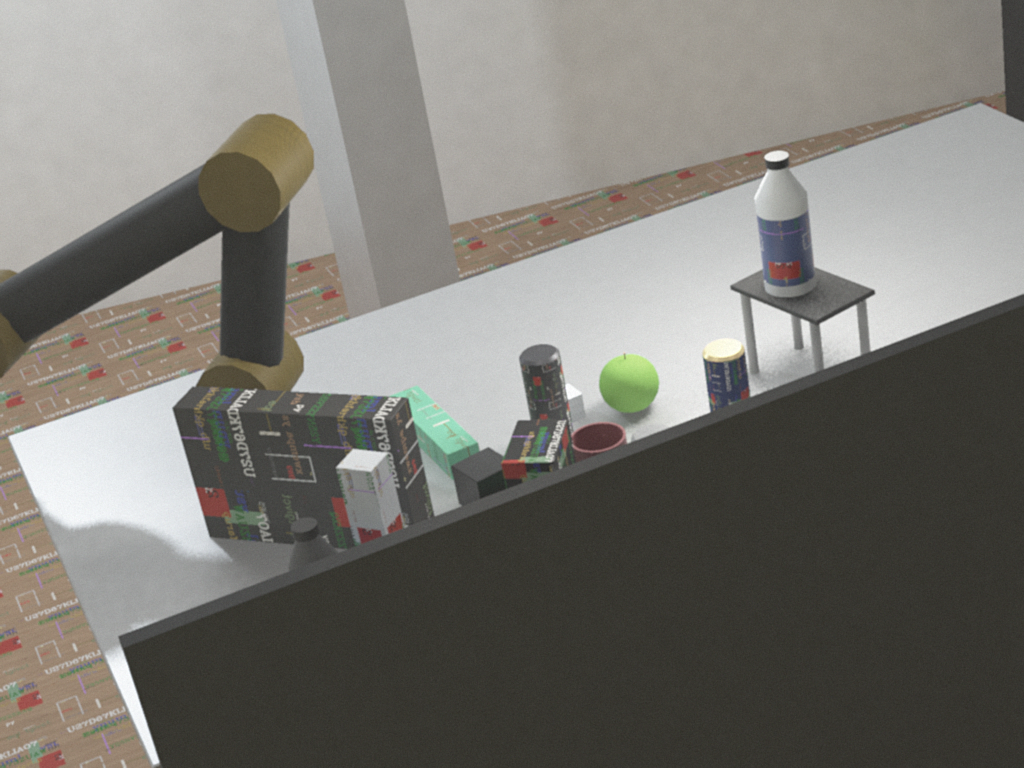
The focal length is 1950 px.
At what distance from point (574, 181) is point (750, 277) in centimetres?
255.5

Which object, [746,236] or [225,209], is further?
[746,236]

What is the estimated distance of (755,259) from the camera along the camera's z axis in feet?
9.563

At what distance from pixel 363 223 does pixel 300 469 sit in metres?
1.721

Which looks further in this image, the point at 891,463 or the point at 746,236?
the point at 746,236

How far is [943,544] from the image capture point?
1.998 meters

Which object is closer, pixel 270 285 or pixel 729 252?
pixel 270 285

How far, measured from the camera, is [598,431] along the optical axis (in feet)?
7.774

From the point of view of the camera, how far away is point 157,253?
2462 mm

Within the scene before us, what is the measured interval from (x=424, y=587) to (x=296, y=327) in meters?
2.994

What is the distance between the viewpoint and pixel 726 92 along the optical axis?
507.4cm

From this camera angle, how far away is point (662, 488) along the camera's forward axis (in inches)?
71.76

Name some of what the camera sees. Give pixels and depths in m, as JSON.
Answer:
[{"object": "bottle", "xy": [784, 230], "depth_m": 2.465}]

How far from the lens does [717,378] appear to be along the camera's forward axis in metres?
2.412

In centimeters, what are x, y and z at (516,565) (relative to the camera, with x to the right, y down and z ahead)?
(0.4, 16.7, 179.0)

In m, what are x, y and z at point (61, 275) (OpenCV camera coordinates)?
(-0.575, -0.138, 2.483)

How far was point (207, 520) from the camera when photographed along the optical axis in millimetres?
2471

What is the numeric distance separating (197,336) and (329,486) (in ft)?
8.065
